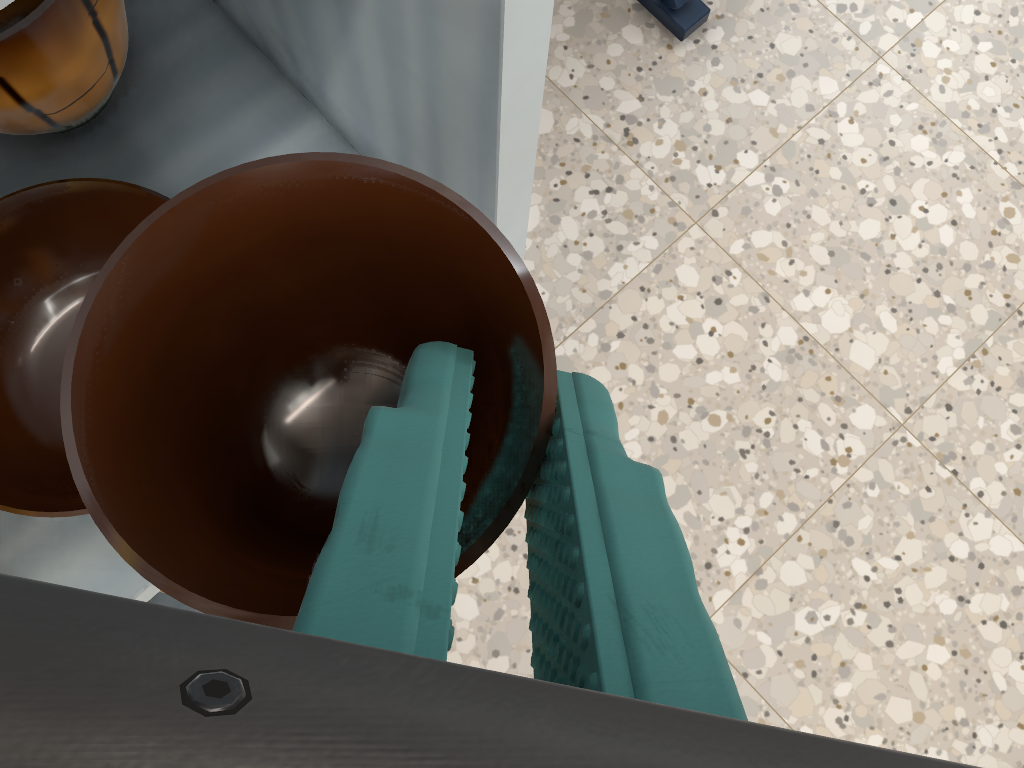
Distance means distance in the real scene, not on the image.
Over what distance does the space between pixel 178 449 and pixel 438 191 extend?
7.3 cm

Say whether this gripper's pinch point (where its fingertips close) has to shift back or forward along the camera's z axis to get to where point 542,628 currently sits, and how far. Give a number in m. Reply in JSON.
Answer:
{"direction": "back", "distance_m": 0.056}

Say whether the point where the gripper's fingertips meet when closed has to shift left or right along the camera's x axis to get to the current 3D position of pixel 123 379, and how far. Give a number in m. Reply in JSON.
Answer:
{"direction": "left", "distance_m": 0.067}

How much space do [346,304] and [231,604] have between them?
0.255 feet

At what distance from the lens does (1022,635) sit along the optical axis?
1313mm

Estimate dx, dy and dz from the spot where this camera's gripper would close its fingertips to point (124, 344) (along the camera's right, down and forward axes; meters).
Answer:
(-0.067, -0.013, -0.014)

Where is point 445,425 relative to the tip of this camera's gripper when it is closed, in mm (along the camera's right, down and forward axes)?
(-8, 0, -43)

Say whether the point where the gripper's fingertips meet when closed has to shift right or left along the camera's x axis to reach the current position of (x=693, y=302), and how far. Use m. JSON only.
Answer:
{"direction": "right", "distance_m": 0.270}

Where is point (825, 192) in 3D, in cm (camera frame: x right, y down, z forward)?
(47.8, -29.2, 145.9)

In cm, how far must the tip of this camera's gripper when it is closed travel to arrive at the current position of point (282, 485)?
5.8

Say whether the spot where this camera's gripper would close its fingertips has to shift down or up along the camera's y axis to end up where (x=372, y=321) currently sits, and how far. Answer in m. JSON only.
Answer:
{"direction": "up", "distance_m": 0.020}

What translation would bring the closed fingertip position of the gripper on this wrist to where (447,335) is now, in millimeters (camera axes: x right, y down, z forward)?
(-11, -16, 19)

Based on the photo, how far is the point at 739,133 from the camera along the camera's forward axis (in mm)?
1478

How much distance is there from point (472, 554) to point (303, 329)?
80mm

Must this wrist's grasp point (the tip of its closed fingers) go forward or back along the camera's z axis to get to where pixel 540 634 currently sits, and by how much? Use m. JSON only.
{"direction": "back", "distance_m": 0.056}

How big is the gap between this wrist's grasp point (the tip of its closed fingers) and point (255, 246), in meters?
0.058

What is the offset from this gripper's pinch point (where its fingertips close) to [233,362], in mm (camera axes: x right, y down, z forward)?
(-57, -11, 20)

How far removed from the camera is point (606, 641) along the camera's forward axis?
0.102 m

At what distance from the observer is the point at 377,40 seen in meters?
0.394

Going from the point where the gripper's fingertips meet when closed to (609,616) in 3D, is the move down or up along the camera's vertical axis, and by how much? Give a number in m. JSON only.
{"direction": "down", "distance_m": 0.020}
